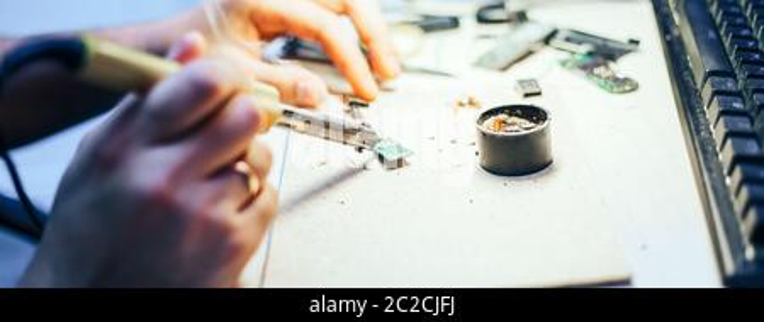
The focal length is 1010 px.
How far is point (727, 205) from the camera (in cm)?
50.0
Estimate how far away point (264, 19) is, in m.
0.679
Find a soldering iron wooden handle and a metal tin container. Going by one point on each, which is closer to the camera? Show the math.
Soldering iron wooden handle: pixel (153, 72), depth ~ 45.1 cm
Metal tin container: pixel (515, 143), depth ~ 56.0 cm
Comparison: 45.1 < 56.0
Answer: soldering iron wooden handle
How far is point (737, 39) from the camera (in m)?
0.610
